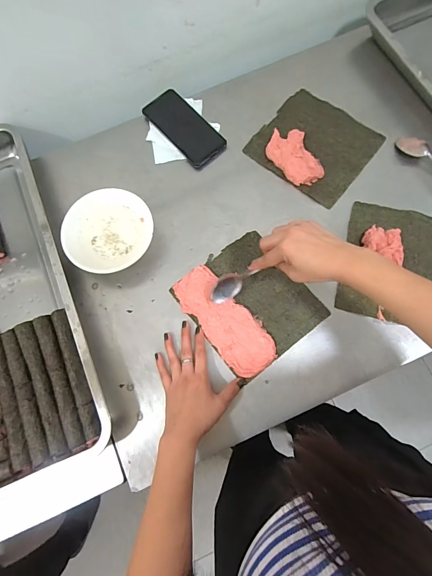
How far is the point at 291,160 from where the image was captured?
0.550 meters

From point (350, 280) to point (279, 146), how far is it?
1.075ft

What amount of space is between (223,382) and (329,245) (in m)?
0.261

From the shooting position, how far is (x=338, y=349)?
1.622 feet

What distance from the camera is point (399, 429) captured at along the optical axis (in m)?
1.233

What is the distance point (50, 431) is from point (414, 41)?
1.425 m

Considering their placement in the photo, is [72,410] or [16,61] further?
[16,61]

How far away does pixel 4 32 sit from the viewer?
50.2cm

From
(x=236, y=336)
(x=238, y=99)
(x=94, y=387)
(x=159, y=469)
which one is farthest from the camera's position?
(x=238, y=99)

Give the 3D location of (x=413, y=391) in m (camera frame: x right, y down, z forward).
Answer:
(0.774, 0.407, 1.237)

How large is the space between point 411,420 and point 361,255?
1.205 meters

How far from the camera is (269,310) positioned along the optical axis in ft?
1.671

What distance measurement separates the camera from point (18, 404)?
0.469 m

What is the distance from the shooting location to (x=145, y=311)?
20.41 inches

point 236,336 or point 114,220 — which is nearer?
point 236,336

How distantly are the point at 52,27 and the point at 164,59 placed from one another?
18.5 centimetres

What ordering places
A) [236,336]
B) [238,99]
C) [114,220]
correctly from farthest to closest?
[238,99]
[114,220]
[236,336]

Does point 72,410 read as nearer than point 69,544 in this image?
Yes

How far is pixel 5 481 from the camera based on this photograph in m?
0.448

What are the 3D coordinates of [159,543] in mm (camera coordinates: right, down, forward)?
(-58, 263, 325)

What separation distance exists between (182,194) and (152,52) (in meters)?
0.261

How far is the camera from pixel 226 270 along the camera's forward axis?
21.09 inches

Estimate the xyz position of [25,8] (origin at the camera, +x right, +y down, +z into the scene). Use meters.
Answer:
(-0.298, -0.435, 0.493)
